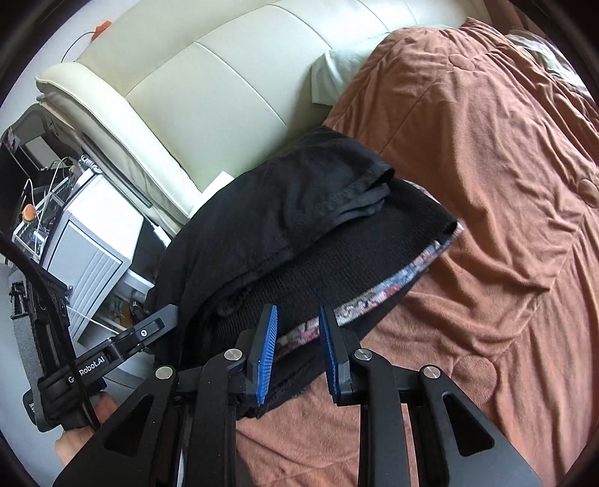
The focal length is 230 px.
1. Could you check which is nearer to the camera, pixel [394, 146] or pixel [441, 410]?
Pixel [441, 410]
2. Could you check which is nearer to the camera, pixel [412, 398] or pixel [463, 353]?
Pixel [412, 398]
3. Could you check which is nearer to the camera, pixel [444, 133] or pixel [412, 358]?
Pixel [412, 358]
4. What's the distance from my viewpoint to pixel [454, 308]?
Approximately 167 millimetres
